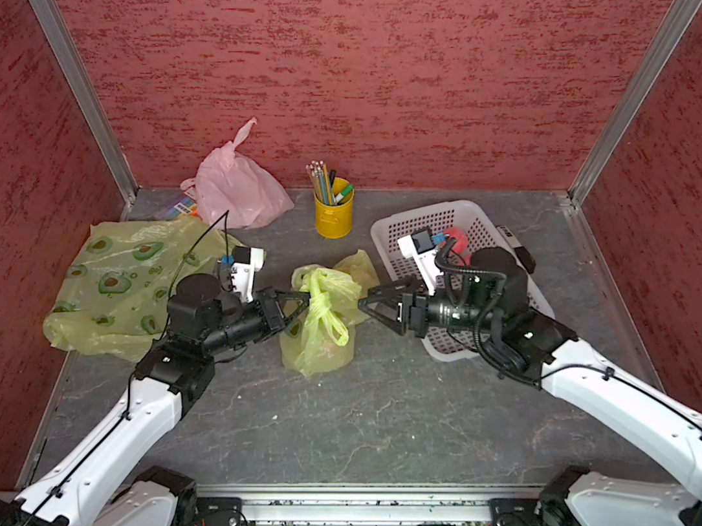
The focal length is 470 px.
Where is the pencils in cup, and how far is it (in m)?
(323, 179), 1.040 m
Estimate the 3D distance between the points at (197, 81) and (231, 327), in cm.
60.2
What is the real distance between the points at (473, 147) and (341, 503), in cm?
82.9
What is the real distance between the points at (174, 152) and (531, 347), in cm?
95.1
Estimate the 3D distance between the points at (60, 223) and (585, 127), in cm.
119.6
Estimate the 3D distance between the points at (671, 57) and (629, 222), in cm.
35.2
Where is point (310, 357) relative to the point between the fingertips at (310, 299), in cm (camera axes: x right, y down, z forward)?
-0.2, 9.8, 1.9
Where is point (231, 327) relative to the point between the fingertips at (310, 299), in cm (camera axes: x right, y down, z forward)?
-10.8, 2.8, -9.3
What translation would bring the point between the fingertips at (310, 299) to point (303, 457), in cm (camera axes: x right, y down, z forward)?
-1.7, 28.9, 6.8
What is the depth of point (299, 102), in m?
1.053
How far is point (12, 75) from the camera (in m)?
0.818
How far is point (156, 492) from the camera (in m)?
0.635
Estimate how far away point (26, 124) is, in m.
0.854
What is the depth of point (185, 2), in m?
0.883
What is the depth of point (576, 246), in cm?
113.5
